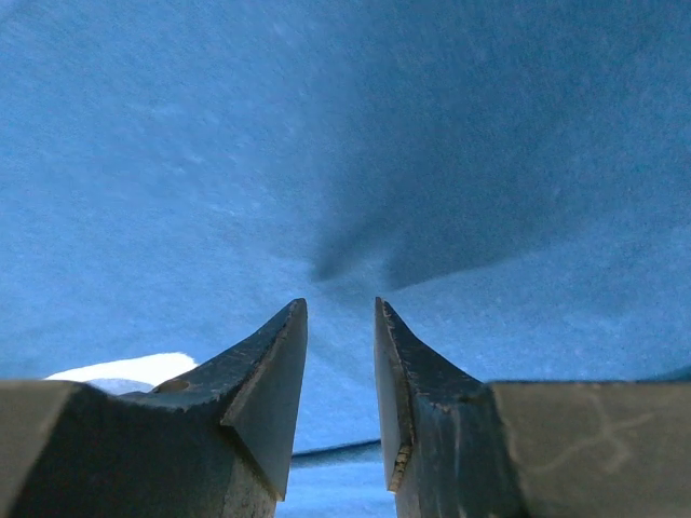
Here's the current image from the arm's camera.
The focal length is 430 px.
Find the depth of point <663, 114>. Tell me briefly.
Answer: Close to 11.0 centimetres.
Camera-wise, point <329, 313> or point <307, 218>, which is closer? Tell me briefly.
Answer: Point <307, 218>, by the look of it.
Camera distance of point <242, 396>? Tell me briefly.
Answer: About 7.4 centimetres.
If I drew a straight line from point <329, 313> to point <307, 218>, how long would it be? Tell me briefly.
Answer: Around 4.6 centimetres.
In this image, is point <584, 78> over 14 centimetres away from the camera?
Answer: No
Measure the straight-line distance from point <584, 78> to point <254, 435>. Answer in a sentence.
Answer: It's about 11.4 centimetres.
